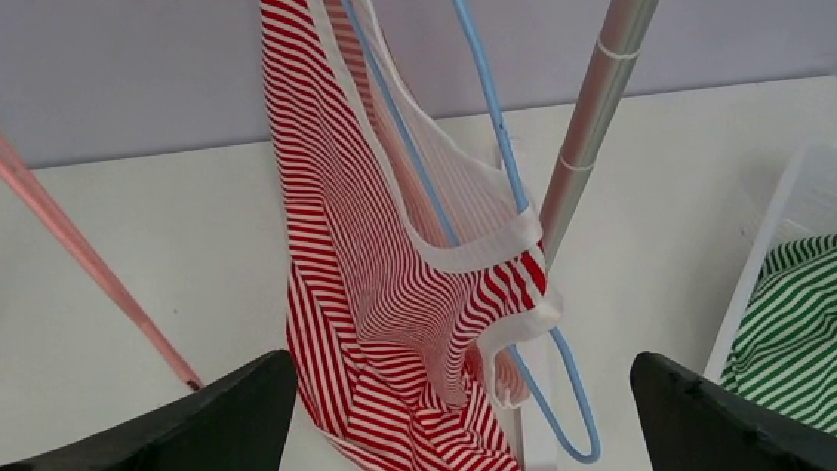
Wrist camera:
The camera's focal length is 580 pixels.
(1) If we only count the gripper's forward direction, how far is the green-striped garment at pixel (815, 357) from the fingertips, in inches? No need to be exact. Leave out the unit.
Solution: 8
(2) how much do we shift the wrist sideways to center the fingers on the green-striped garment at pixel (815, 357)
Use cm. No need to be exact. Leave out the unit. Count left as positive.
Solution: -28
